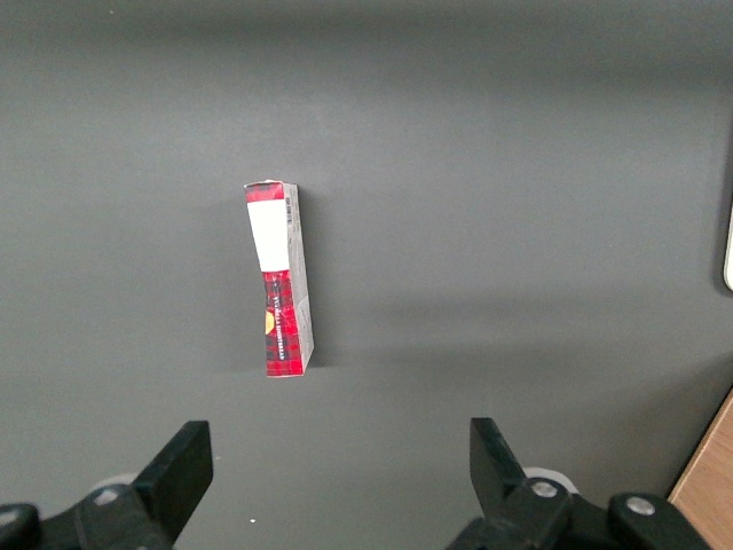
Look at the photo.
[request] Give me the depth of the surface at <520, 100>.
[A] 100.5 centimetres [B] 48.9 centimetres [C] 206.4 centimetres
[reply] [B] 48.9 centimetres
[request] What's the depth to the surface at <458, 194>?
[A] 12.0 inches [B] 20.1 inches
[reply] [B] 20.1 inches
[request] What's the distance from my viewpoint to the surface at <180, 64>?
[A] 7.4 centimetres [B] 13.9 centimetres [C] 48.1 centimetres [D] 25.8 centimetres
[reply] [C] 48.1 centimetres
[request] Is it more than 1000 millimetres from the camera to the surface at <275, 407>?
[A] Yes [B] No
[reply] [B] No
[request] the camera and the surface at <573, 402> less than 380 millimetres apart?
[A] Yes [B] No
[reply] [B] No
